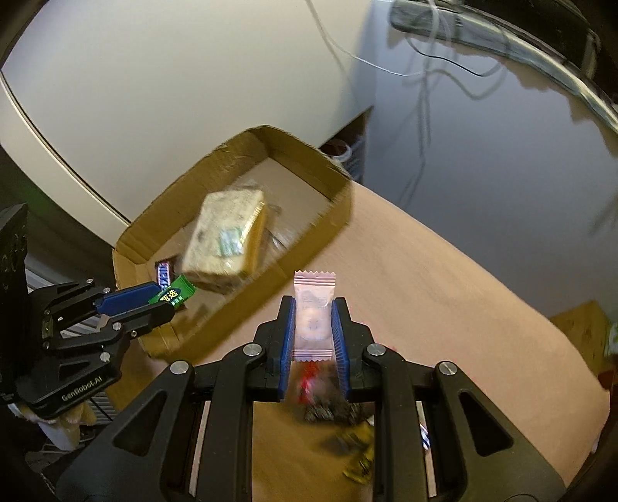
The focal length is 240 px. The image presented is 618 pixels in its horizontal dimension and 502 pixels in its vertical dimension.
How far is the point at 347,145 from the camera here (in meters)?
0.656

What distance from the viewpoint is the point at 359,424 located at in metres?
0.160

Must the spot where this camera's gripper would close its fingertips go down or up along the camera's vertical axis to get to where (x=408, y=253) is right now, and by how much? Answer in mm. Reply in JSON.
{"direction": "up", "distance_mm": 28}

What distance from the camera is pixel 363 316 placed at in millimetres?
217

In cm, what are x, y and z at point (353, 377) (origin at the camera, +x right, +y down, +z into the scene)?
(1.4, 4.4, 6.9)

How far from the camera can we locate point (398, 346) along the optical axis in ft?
0.649

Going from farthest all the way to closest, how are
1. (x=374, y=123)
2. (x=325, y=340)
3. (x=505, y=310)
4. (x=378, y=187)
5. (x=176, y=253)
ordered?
(x=378, y=187)
(x=374, y=123)
(x=176, y=253)
(x=505, y=310)
(x=325, y=340)

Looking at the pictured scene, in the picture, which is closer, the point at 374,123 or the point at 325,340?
the point at 325,340

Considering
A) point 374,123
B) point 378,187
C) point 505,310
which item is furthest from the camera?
point 378,187

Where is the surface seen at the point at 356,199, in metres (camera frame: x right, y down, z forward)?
(0.054, -0.055, 0.277)

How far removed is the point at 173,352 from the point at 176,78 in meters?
0.300

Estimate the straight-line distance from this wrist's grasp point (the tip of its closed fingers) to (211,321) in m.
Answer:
0.102

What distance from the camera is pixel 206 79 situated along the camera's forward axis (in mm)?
233

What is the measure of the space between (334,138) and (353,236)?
0.527 m

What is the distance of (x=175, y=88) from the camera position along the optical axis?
0.209 meters

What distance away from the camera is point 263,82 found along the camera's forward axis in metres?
0.302

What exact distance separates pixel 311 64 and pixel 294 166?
9.12 inches

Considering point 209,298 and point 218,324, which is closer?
point 218,324

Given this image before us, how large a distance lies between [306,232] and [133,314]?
15.1 centimetres

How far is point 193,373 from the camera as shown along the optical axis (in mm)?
64

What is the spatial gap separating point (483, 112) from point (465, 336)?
0.477 meters

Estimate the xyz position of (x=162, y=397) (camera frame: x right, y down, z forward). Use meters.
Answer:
(-0.045, 0.046, 0.050)

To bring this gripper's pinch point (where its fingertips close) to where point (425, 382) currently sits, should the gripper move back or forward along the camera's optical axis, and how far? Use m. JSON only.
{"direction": "back", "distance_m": 0.065}

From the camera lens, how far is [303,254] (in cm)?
22.4

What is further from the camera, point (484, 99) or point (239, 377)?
point (484, 99)

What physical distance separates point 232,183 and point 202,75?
0.161m

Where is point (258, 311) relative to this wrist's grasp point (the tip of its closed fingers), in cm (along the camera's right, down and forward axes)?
(-5.4, 3.1, 10.4)
